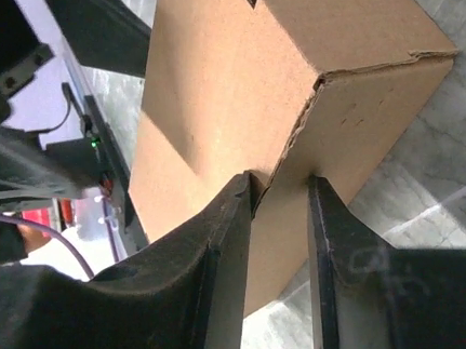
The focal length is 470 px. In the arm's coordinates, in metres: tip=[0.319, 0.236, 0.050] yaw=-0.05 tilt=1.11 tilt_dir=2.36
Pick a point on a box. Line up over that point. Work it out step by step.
Box: at (301, 64)
Going straight down, the gripper lands at: (283, 185)
Offset right in the picture ≈ 0.028 m
Offset up in the picture ≈ 0.040 m
Picture right, in the arm's axes = (cos(yaw), sin(yaw)) = (cos(-0.05), sin(-0.05)) = (0.999, -0.050)
Picture up, in the arm's axes = (-sin(yaw), cos(yaw)) = (0.050, 0.999)
Move = offset right × picture right + offset up × picture up = 0.028 × (0.999, -0.050) + 0.040 × (0.050, 0.999) = (0.030, 0.039) m
New position = tip + move = (0.319, 0.236) + (0.030, 0.039) = (0.349, 0.275) m
Length of the move = √(0.030² + 0.039²) = 0.049 m
Lined up before the move (within 0.02 m)? 0.049 ≥ 0.02, so no
